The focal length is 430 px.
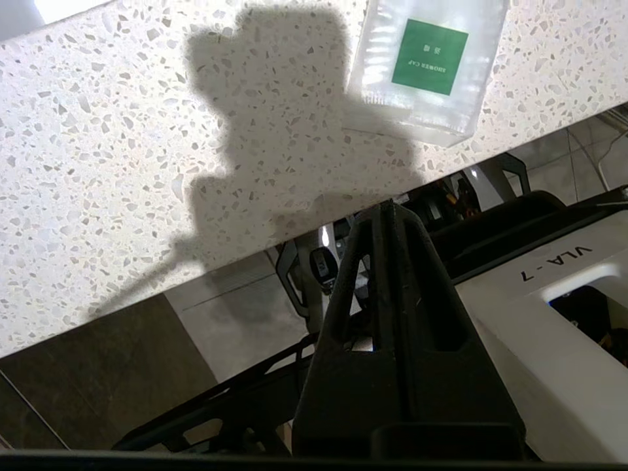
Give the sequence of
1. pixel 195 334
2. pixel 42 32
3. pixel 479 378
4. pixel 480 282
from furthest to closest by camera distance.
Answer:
pixel 195 334 → pixel 480 282 → pixel 42 32 → pixel 479 378

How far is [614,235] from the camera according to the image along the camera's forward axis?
326mm

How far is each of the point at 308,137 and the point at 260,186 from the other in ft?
0.112

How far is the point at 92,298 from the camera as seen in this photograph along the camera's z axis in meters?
0.230

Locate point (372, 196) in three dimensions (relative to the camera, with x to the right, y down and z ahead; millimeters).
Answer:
(31, -21, 227)

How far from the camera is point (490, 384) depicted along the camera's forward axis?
0.074 m

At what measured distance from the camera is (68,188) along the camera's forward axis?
0.210 m

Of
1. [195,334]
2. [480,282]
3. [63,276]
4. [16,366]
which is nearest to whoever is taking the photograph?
[63,276]

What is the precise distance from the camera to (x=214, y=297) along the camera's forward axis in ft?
4.031

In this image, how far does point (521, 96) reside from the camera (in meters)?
0.216

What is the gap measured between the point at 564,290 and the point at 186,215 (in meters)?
0.271

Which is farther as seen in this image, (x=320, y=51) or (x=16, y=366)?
(x=16, y=366)

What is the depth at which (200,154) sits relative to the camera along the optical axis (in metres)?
0.211

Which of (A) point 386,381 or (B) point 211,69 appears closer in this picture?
(A) point 386,381

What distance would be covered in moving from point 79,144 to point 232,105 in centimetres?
7.1

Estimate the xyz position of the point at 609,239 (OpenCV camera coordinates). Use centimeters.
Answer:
(23.8, 0.3, 32.3)

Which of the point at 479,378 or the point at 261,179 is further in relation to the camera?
the point at 261,179

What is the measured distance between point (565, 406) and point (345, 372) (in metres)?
0.202

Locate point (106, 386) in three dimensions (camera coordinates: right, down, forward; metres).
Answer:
(-0.374, 0.275, 0.800)

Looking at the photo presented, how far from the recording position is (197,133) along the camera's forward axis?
207 mm

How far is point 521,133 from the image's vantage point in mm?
223

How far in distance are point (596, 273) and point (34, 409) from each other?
2.352 ft

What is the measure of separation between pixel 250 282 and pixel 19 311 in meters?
1.000
